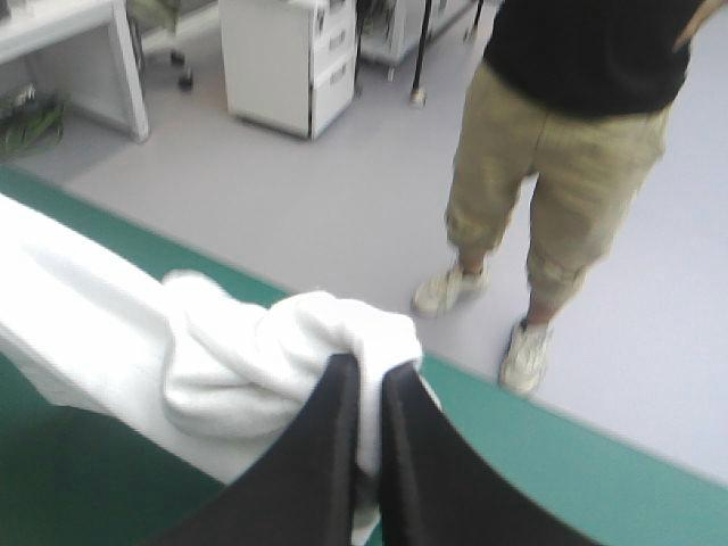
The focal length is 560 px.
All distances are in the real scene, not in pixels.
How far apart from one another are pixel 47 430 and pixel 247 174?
67.99 inches

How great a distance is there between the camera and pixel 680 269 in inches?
76.23

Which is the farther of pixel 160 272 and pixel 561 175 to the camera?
pixel 561 175

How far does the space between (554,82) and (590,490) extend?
61.6 centimetres

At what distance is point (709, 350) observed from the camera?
1661 millimetres

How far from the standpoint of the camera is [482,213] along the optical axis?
126.5 cm

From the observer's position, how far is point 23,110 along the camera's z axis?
7.611 feet

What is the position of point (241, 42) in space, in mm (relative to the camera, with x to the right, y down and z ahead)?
(-470, -788, 2187)

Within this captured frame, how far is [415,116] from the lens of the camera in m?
2.67

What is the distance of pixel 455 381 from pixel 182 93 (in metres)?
2.37

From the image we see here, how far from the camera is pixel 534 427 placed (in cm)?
58.2

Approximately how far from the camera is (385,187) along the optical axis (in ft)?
7.24

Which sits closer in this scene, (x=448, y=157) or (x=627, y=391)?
(x=627, y=391)

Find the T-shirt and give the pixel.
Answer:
[229, 354]

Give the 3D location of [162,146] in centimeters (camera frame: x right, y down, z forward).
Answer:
(-81.6, -40.6, 229.3)

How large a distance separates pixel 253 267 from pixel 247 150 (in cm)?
69.8

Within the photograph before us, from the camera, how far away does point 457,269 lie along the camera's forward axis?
68.02 inches

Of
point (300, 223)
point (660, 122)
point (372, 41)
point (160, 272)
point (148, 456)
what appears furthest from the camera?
point (372, 41)
